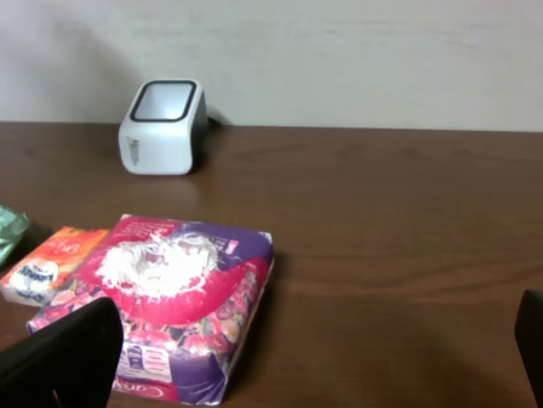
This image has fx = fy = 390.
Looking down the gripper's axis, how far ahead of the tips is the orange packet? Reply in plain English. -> 16.4cm ahead.
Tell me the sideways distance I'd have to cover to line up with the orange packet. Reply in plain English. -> About 21.5cm to the left, I think.
